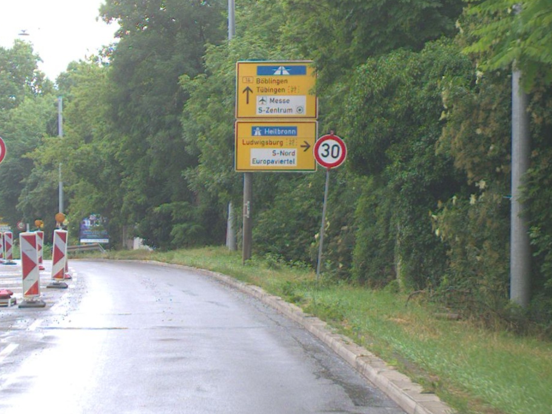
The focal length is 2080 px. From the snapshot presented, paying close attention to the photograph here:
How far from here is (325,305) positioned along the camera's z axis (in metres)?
29.6

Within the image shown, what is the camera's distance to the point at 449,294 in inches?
1236

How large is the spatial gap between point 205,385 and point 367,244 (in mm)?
35251

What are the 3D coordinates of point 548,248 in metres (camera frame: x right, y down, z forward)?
(4.17, 0.64, 32.02)

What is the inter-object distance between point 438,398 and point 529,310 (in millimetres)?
16011

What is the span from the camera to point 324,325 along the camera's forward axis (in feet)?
88.1

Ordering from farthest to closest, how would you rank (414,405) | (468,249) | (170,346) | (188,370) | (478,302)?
(468,249)
(478,302)
(170,346)
(188,370)
(414,405)

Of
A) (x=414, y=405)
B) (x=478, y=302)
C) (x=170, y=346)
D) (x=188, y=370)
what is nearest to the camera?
(x=414, y=405)

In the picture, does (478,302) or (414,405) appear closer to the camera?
(414,405)

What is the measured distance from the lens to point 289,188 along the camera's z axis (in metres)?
67.7

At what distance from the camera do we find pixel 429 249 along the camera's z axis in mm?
37906

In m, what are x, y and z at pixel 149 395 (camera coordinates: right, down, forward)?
(-1.02, 1.51, 16.70)

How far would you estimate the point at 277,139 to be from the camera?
57.1 metres

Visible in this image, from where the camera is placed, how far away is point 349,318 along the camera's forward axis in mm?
26055

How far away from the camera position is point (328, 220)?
6319 centimetres

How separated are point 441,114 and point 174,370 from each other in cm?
1716

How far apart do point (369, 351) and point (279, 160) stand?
36.1 metres

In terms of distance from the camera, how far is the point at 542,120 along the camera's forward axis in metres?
32.0

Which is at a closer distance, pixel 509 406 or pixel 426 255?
pixel 509 406

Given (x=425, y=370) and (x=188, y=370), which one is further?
(x=188, y=370)

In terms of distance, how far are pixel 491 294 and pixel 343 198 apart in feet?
76.6

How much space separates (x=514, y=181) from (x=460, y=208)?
0.96 metres

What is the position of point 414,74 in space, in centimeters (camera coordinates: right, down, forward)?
(241, -229, 3638)
